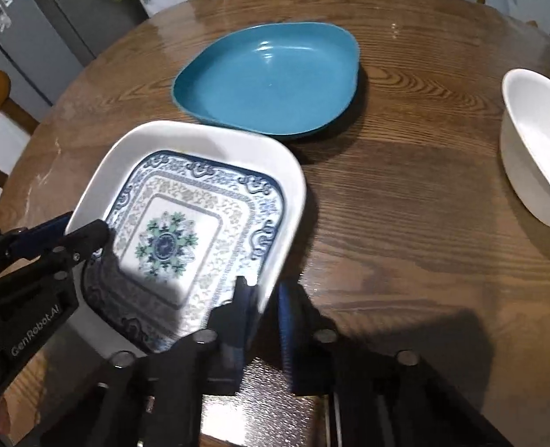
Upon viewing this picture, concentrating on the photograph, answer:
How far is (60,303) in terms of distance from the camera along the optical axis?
3.31 inches

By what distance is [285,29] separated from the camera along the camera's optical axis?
192 millimetres

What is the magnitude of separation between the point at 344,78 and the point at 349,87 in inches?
0.68

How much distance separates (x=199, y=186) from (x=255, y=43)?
0.476 feet

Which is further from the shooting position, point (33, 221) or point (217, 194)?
point (33, 221)

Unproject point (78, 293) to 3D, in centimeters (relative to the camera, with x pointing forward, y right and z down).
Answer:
(14.9, -13.7, 5.1)

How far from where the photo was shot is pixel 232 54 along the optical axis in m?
0.201

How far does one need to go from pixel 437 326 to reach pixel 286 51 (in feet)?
0.736

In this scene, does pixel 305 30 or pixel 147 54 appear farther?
pixel 147 54

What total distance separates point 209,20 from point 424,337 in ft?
1.276

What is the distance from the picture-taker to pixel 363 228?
0.138m

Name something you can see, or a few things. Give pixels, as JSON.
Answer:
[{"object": "refrigerator", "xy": [16, 16]}]

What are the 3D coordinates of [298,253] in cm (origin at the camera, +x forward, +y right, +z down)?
(13.9, 1.2, 1.6)

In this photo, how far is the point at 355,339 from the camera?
0.387ft

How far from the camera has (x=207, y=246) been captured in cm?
14.6

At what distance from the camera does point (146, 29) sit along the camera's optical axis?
31.1 centimetres

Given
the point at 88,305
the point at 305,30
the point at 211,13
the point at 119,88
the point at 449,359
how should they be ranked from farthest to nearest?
the point at 211,13
the point at 119,88
the point at 305,30
the point at 88,305
the point at 449,359

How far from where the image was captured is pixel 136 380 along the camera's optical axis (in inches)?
2.37
